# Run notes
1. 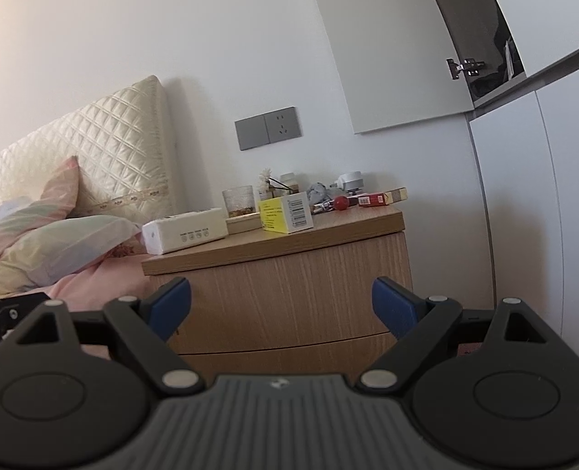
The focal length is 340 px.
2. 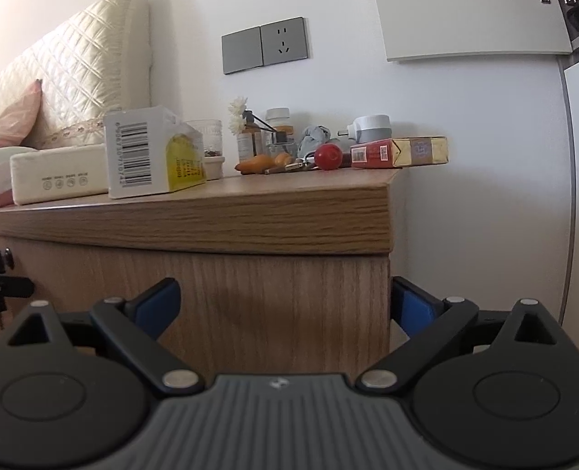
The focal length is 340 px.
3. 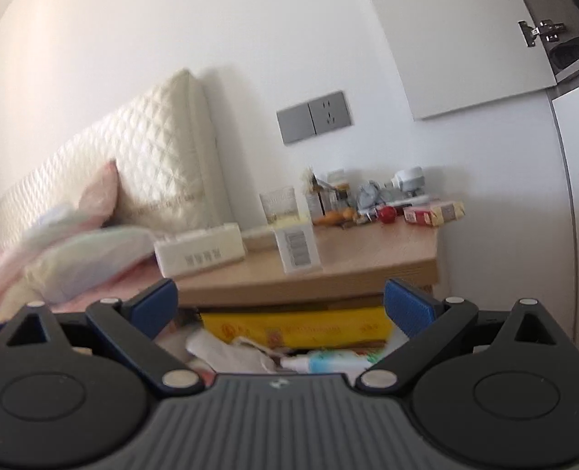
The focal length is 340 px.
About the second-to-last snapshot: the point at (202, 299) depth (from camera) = 16.1 centimeters
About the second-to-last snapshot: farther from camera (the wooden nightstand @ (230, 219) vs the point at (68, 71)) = The point at (68, 71)
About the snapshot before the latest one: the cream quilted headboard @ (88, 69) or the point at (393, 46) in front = The point at (393, 46)
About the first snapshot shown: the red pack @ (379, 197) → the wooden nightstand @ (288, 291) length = 23.3 centimeters
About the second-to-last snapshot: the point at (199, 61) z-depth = 62.8 centimeters
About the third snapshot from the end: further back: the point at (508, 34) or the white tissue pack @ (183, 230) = The point at (508, 34)
